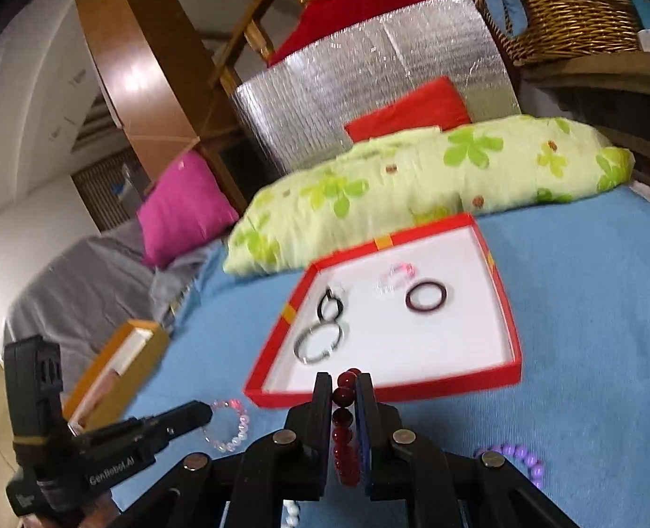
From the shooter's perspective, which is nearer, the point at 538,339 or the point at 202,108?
the point at 538,339

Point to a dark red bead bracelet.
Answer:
(345, 425)

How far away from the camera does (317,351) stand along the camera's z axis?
32.3 centimetres

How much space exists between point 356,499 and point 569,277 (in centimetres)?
29.7

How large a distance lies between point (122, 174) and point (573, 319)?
5137mm

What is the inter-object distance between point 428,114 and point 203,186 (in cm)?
77.9

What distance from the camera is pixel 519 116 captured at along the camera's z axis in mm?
386

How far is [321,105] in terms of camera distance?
0.979 meters

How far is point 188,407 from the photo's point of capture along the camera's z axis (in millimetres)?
178

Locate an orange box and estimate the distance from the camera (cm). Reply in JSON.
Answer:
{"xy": [118, 364], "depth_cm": 57.3}

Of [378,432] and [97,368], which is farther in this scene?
[97,368]

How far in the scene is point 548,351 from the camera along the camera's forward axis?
17.9cm

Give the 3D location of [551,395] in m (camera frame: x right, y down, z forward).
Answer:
(0.167, 0.090, 0.147)

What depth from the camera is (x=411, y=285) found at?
327 millimetres

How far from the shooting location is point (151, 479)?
0.259 metres

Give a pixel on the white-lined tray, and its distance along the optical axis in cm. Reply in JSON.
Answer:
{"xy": [499, 373], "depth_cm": 17.0}

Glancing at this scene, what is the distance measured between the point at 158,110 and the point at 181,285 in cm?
77.5

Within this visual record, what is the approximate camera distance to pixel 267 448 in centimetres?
6.8

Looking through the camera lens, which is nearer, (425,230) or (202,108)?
(425,230)

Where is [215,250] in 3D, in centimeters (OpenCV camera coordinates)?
(-32.9, -4.8, 83.0)
